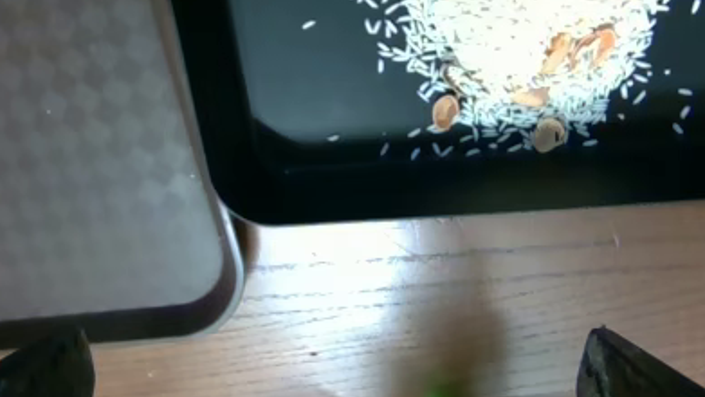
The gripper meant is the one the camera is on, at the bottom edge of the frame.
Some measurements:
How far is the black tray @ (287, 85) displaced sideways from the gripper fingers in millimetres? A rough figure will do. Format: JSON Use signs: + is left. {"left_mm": 20}
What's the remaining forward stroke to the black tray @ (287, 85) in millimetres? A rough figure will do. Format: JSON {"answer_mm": 185}
